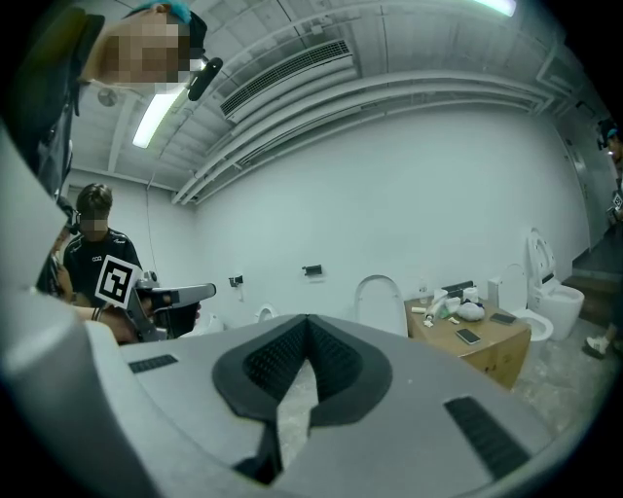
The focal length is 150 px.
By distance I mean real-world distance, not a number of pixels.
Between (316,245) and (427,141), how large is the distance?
5.272ft

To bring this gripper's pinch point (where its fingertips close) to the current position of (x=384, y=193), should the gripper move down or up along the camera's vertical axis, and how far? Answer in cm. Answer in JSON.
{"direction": "up", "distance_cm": 53.9}

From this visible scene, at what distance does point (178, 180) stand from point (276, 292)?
2.578m

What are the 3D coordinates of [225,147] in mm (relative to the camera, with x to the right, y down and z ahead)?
(-964, -1122, 1369)

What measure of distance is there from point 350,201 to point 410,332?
1.217 meters

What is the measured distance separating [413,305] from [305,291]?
40.68 inches

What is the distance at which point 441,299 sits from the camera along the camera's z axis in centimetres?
85.3

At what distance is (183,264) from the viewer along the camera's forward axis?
204.0 centimetres

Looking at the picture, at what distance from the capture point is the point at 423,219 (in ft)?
3.625

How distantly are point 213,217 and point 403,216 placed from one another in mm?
2660

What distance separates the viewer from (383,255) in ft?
4.070

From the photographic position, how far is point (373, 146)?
1285 mm

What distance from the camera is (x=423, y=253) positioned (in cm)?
109.8

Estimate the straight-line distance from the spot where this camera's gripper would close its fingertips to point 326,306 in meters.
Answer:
1.453

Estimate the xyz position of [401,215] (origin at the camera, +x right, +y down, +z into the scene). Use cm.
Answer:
(83.5, -26.5, 118.5)

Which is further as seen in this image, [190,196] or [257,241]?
[190,196]

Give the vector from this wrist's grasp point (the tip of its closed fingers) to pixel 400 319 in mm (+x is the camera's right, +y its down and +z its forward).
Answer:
(666, 488, 784)

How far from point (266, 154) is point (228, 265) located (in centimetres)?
165.6

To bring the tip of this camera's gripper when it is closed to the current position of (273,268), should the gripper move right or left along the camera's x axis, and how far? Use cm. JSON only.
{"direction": "left", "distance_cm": 41.9}

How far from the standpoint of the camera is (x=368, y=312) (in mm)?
1026

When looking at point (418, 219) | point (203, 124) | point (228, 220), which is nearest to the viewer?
point (418, 219)

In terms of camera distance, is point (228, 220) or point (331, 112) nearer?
point (331, 112)

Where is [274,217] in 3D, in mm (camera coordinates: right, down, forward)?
(-405, -324, 1695)

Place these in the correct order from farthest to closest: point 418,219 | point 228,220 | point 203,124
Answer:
point 228,220
point 203,124
point 418,219

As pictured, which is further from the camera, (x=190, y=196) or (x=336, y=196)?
(x=190, y=196)

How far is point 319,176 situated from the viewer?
4.919 feet

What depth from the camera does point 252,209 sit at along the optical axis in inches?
72.43
